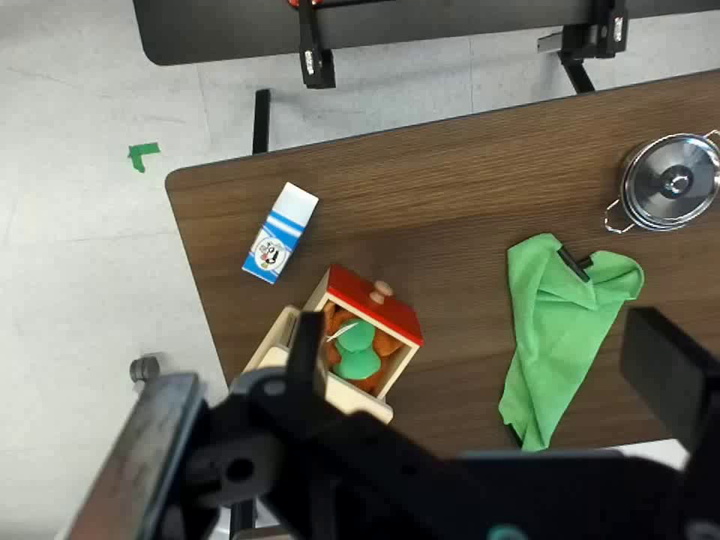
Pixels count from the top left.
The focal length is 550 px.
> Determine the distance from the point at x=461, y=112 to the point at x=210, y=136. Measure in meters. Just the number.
0.581
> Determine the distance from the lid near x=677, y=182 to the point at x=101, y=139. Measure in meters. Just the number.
1.209
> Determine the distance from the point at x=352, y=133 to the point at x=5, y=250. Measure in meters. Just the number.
0.914
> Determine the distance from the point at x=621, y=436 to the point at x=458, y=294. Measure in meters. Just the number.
0.299
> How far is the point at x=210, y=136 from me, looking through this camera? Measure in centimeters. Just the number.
129.1
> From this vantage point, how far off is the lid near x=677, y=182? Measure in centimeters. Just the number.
56.4
